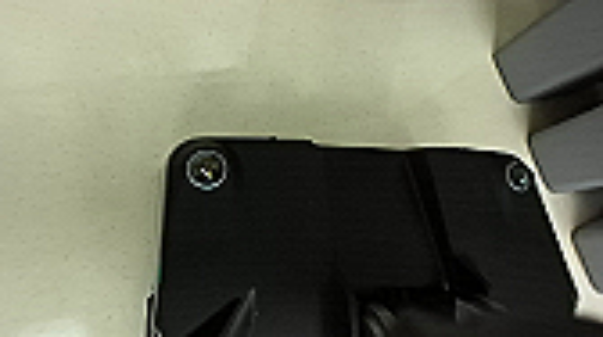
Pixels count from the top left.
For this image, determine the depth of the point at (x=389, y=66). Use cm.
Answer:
97.2 cm
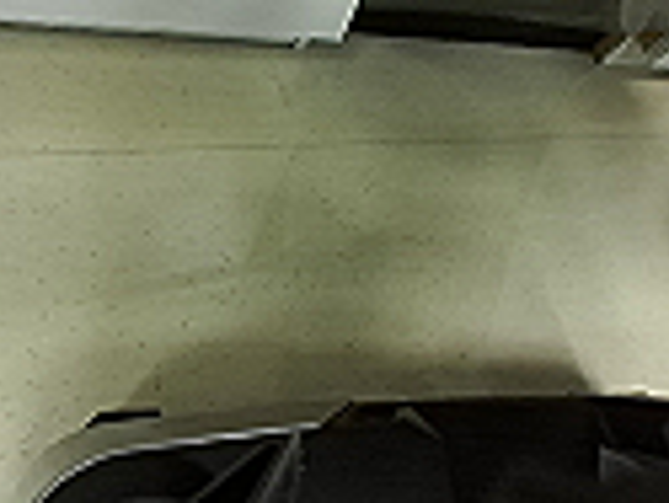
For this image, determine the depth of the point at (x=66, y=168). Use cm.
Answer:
58.7 cm
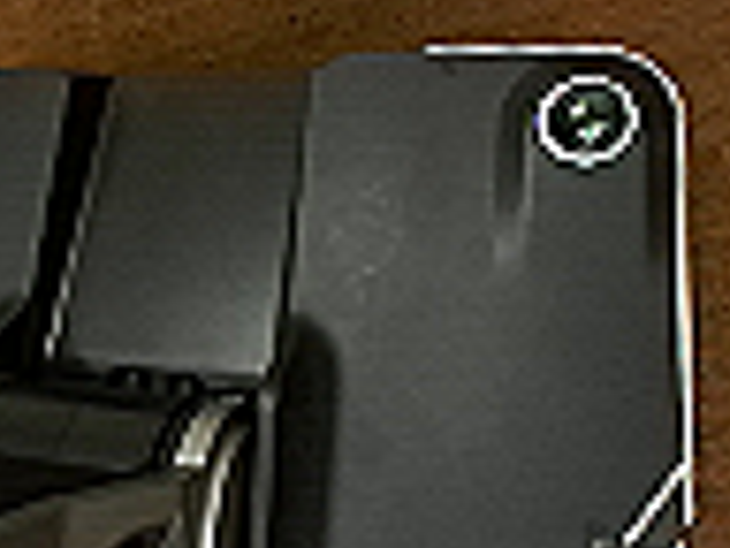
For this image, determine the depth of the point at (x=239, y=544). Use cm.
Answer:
35.8 cm
